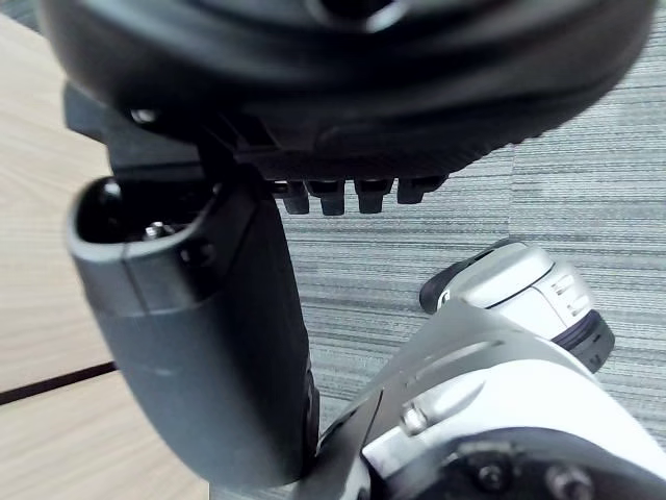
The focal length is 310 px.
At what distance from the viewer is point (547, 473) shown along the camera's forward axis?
0.234 feet

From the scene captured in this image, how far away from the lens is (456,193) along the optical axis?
0.56 m

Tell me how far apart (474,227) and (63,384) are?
652 mm

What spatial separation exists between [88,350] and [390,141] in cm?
55.3

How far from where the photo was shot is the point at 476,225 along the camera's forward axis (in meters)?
0.54

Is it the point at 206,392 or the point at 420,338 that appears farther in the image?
the point at 420,338

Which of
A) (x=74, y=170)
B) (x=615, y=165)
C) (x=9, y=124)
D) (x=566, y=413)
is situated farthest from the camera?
(x=615, y=165)

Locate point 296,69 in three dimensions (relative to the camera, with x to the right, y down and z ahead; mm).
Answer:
(-6, -27, 46)

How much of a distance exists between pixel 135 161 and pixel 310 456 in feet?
0.28

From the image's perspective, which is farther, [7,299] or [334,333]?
[334,333]

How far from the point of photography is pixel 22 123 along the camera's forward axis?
36.0 centimetres

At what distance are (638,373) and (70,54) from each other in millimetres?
679

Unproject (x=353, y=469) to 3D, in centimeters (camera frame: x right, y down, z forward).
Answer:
(0.4, 5.8, 8.5)

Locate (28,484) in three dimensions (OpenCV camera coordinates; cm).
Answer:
(-38.2, 28.5, 36.7)

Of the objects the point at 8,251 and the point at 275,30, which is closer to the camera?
the point at 275,30

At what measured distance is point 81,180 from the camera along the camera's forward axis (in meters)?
0.43

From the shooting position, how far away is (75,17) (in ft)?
0.13

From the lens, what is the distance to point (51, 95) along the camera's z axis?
0.39m

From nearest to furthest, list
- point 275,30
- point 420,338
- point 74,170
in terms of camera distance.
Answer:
1. point 275,30
2. point 420,338
3. point 74,170

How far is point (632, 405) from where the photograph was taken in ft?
1.53

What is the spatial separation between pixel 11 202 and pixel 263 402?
46.9cm

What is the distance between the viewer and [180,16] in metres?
0.04
